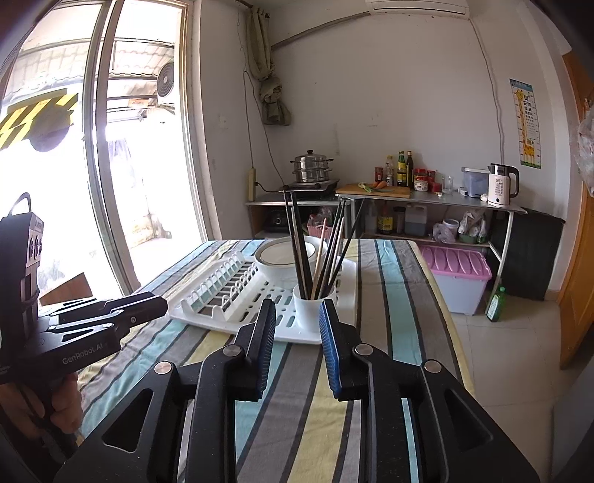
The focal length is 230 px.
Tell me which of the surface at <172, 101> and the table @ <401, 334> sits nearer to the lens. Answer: The table @ <401, 334>.
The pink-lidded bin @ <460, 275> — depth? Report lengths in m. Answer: 0.98 meters.
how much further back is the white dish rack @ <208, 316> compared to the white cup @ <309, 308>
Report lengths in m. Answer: 0.07 meters.
